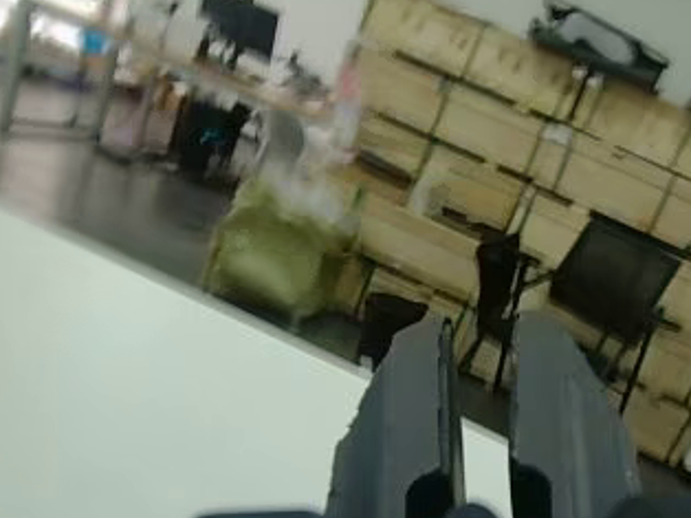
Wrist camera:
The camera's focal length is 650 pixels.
Input: the depth at the point at (670, 234)? (in feet)
Output: around 7.5 feet
Input: what depth is the point at (339, 95) at
(in feet)
Output: around 9.3 feet
Input: How far is the point at (597, 126) from where the picture was taken? (in feet)
Output: around 8.3 feet
Input: The point at (476, 276) from the point at (278, 131), distance? (in feet)
Output: around 3.0 feet
Input: Checking: how far is the point at (236, 62) from my camera right now? (in feet)
Output: around 12.4 feet
Input: Depth of the point at (278, 131) from the viewer? (in feet)
Output: around 8.8 feet
Input: Let me know the depth of the point at (476, 276). (in feet)
Output: around 8.1 feet
